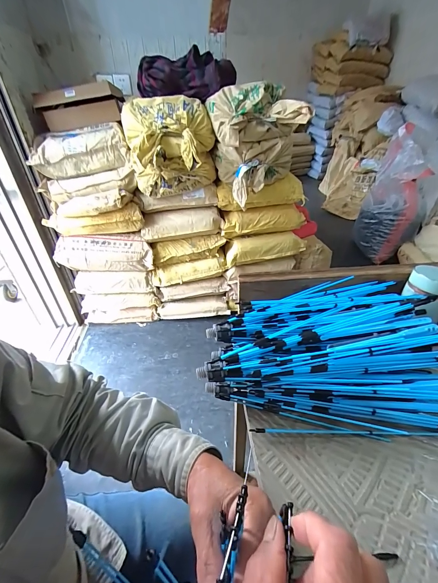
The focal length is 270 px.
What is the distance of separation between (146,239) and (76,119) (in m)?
0.577

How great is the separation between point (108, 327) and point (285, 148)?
131.0 cm

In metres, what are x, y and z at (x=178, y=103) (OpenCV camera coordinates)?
(-0.161, -0.760, 1.071)

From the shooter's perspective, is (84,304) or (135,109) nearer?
(135,109)

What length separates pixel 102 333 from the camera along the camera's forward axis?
1.522 meters

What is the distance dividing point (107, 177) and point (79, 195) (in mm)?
145

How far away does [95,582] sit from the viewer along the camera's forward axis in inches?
14.00

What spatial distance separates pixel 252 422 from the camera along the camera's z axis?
1.132 ft

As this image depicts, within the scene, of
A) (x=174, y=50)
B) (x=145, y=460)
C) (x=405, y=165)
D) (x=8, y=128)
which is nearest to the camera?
(x=145, y=460)

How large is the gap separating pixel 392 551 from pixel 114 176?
52.86 inches

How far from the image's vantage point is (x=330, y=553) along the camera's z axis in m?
0.123

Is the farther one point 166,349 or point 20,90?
point 166,349

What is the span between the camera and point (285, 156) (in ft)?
3.959

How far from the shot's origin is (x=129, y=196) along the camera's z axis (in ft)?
3.948

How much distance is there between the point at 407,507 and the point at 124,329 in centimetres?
145.5

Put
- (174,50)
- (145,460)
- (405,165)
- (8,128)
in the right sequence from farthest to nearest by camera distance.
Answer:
1. (405,165)
2. (174,50)
3. (8,128)
4. (145,460)

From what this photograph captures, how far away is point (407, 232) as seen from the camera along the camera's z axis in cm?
192.4

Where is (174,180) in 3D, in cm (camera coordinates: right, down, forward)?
(-19.7, -48.7, 116.6)

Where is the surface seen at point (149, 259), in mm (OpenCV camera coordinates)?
(-355, -162, 1349)

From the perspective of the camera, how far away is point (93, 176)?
1165 mm

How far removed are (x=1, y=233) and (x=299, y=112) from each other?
1386 millimetres

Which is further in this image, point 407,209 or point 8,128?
point 407,209

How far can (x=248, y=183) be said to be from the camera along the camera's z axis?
1210 mm
